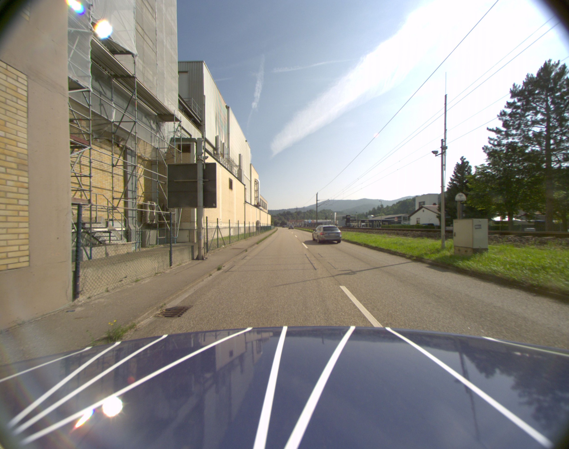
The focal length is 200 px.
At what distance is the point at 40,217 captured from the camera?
3.25 meters

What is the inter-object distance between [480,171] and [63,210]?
37.8 m

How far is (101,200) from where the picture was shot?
31.4 feet

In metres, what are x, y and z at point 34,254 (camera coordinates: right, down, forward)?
(-3.97, 0.44, 3.16)

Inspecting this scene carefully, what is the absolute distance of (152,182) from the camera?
13.2m

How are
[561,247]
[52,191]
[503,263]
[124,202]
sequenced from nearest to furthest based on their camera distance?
[52,191]
[503,263]
[561,247]
[124,202]

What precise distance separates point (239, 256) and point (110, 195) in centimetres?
643

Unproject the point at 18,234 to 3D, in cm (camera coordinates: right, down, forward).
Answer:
(-398, 11, 298)

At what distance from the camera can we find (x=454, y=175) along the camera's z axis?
36.8 m

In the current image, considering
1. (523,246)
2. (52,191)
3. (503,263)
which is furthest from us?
(523,246)

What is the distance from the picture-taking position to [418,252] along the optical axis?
901cm

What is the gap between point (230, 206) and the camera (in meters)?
21.7

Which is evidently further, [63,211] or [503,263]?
[503,263]

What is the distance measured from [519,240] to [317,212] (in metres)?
44.8

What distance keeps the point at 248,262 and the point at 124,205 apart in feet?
25.6

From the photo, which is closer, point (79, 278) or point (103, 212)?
point (79, 278)

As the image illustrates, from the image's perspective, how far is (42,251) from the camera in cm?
326

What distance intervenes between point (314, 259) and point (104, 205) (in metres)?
10.6

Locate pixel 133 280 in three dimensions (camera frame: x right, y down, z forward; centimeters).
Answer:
(-398, 141, 523)

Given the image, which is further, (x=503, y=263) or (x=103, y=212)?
(x=103, y=212)

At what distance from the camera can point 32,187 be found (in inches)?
124

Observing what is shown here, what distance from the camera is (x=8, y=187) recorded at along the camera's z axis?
2888 mm

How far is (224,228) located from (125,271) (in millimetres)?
15001
